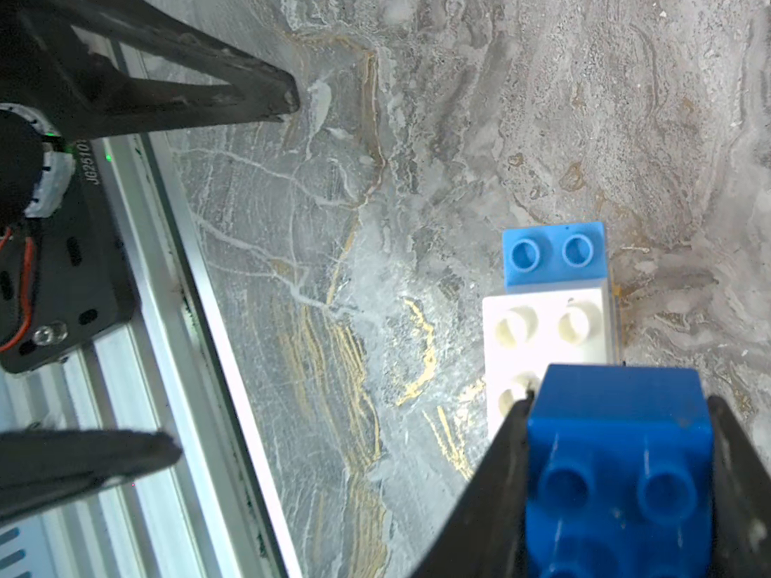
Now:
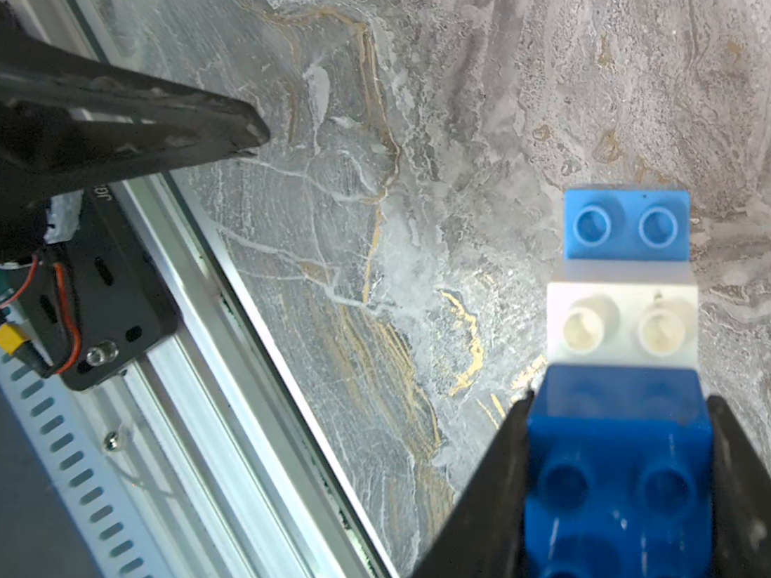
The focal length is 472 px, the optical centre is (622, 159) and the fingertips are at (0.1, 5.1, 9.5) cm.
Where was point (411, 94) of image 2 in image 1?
[403, 114]
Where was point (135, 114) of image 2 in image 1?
[202, 69]
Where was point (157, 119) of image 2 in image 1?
[217, 76]
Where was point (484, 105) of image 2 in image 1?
[468, 130]
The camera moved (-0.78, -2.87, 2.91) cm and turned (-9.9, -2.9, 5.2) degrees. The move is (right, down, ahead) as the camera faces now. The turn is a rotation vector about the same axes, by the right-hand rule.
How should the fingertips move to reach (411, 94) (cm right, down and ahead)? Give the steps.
Same point in image 1: (403, 114)
Lens distortion: small
Corrected for the turn = (403, 114) rotated by (9.9, 2.9, -5.2) degrees = (419, 51)
Disparity in y = 51 - 94 = -43 px
Pixels from centre = 51 - 159 = -108 px
Depth = (focal length · move down - pixels from centre · move ahead) / disparity = (472 · (-2.87) - (-108) · 2.91) / (-43) = (-1354.64 - (-314.28)) / (-43) = -1040.36 / (-43) = 24.2 cm
Right of the camera ≈ -10.8 cm
Down from the camera ≈ -3.1 cm
Offset = (right, down, depth) - fingertips = (-10.8, -3.1, 24.2) - (0.1, 5.1, 9.5) = (-10.9, -8.2, 14.7) cm
Between the fingers? no
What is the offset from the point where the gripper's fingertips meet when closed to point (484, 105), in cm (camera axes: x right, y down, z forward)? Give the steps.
Same point in image 1: (468, 130)
Lens distortion: small
Corrected for the turn = (468, 130) rotated by (9.9, 2.9, -5.2) degrees = (485, 61)
Disparity in y = 61 - 105 = -44 px
Pixels from centre = 61 - 159 = -98 px
Depth = (focal length · move down - pixels from centre · move ahead) / disparity = (472 · (-2.87) - (-98) · 2.91) / (-44) = (-1354.64 - (-285.18)) / (-44) = -1069.46 / (-44) = 24.3 cm
Right of the camera ≈ -7.1 cm
Down from the camera ≈ -2.5 cm
Offset = (right, down, depth) - fingertips = (-7.1, -2.5, 24.3) - (0.1, 5.1, 9.5) = (-7.2, -7.6, 14.8) cm
Between the fingers? no
